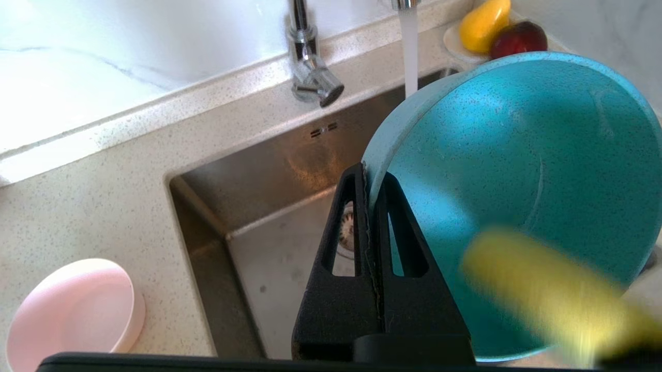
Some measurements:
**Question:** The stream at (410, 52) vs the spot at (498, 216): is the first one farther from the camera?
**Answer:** yes

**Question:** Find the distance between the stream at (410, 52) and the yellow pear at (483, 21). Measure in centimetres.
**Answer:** 26.6

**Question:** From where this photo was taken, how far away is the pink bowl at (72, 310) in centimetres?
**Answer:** 37.3

